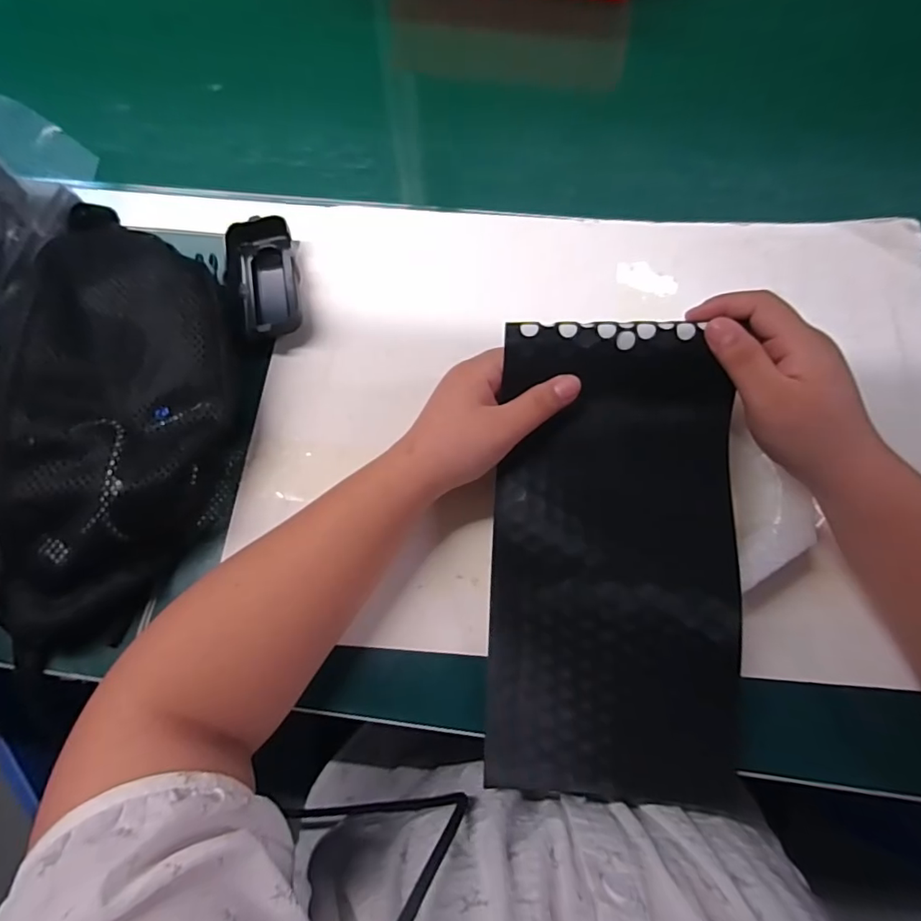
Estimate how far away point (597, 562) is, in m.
0.268
